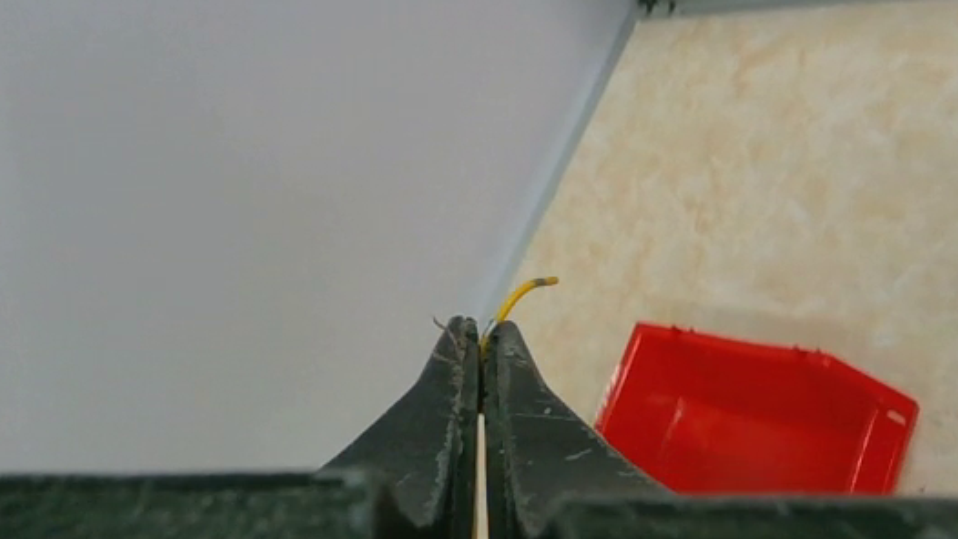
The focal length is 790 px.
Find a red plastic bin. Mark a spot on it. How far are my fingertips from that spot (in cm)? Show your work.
Where the fingertips would meet: pixel (484, 335), depth ≈ 14.9 cm
Red plastic bin: pixel (736, 416), depth ≈ 57.2 cm
Forward = object depth - fingertip depth = 57.2 - 14.9 = 42.3 cm
Right of the fingertips ≈ 18.4 cm
Down from the fingertips ≈ 11.4 cm
Straight-line distance = sqrt(forward^2 + right^2 + down^2) = sqrt(42.3^2 + 18.4^2 + 11.4^2) = 47.5 cm
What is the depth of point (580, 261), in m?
0.74
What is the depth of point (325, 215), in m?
0.67
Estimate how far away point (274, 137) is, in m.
0.63
